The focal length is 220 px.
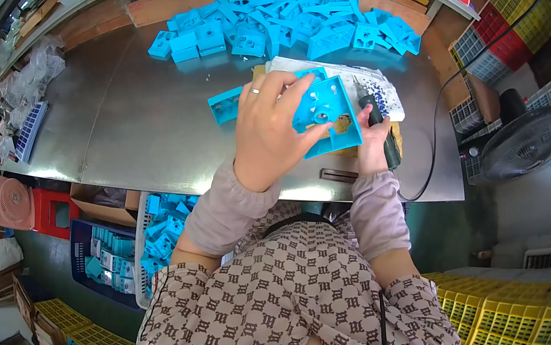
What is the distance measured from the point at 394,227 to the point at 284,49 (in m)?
0.581

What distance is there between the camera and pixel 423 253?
3.751 feet

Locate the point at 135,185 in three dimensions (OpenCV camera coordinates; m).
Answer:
(-0.355, 0.032, 0.462)

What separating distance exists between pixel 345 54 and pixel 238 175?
23.64 inches

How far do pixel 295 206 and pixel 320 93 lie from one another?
0.500 meters

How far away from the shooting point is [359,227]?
14.43 inches

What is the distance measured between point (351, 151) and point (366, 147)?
9.3 centimetres

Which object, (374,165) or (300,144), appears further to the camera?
(374,165)

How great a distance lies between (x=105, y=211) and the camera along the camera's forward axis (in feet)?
3.240

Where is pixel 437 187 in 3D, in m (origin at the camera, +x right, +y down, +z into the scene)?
(0.452, 0.042, 0.474)

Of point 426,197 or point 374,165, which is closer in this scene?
point 374,165

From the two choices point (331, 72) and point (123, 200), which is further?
point (123, 200)

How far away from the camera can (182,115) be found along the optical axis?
514 millimetres

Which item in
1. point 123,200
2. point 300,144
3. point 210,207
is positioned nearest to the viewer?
point 300,144

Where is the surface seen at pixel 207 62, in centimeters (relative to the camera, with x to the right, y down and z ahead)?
(-20.4, -33.1, 56.6)

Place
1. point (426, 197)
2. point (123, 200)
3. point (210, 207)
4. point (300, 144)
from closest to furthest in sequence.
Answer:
point (300, 144) < point (210, 207) < point (426, 197) < point (123, 200)

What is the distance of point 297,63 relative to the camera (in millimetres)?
504

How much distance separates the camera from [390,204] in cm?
33.2

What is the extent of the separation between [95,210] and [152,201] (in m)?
0.594

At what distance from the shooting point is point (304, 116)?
0.276 m

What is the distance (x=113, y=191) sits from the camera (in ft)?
3.033

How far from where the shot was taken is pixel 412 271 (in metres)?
0.278

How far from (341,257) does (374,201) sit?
12.7 cm
